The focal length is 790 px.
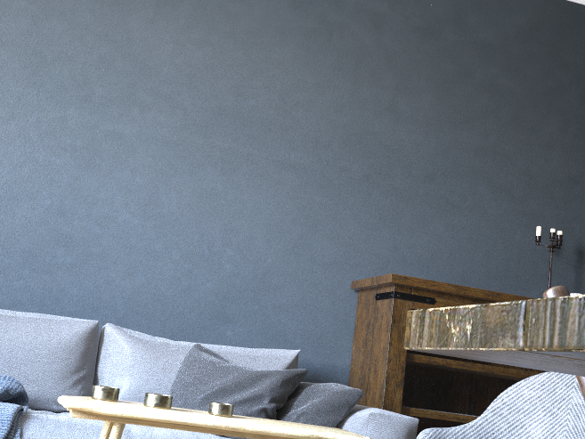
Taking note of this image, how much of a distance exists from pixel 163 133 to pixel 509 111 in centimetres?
188

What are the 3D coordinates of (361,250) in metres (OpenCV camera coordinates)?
(0.34, 0.15, 3.95)

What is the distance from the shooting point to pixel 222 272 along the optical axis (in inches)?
146

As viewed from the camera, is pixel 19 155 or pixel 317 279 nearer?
pixel 19 155

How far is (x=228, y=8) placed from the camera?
154 inches

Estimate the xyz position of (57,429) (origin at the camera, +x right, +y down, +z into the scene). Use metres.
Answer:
(-0.78, 0.70, 2.57)

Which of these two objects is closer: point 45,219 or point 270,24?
point 45,219

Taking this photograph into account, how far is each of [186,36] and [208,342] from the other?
1.48m

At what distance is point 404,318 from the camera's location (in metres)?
3.50

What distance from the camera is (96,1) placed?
3.71 m

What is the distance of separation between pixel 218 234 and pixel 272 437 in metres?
1.87

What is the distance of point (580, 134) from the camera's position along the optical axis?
4.46 m

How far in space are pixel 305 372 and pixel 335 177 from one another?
1.21 meters

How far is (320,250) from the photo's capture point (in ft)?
12.7

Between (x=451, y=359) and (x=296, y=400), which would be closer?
(x=296, y=400)

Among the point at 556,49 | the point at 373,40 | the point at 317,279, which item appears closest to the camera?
the point at 317,279

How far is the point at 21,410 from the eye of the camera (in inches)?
105

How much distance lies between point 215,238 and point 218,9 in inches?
45.1

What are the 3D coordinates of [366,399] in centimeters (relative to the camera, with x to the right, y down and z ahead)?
(33, 81, 358)

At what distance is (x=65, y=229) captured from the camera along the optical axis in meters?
3.50

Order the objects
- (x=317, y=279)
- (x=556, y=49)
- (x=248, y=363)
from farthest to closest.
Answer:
(x=556, y=49)
(x=317, y=279)
(x=248, y=363)

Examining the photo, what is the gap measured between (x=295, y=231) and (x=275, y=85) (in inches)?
29.2

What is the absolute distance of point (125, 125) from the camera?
3665mm
